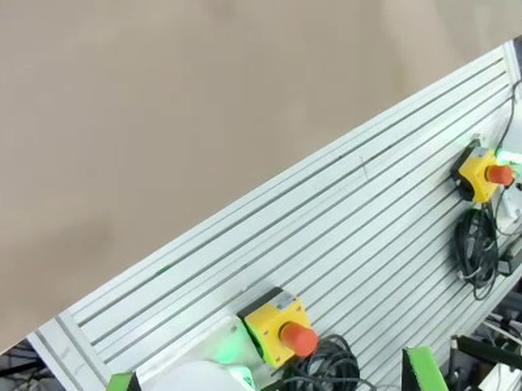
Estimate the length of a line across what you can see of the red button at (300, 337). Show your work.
Actual size ≈ 5.1 cm
Opposite edges: (284, 324), (314, 350)
Size in pixels = √((314 - 284)² + (350 - 324)²) = 40 px
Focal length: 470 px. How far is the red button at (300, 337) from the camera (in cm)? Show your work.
Distance = focal length × actual size / size in pixels = 470 × 5.1 / 40 = 59.9 cm
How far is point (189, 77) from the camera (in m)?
0.402
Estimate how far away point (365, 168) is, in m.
0.725
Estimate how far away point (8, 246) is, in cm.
34.7
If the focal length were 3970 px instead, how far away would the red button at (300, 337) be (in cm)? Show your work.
Distance = focal length × actual size / size in pixels = 3970 × 5.1 / 40 = 506.2 cm
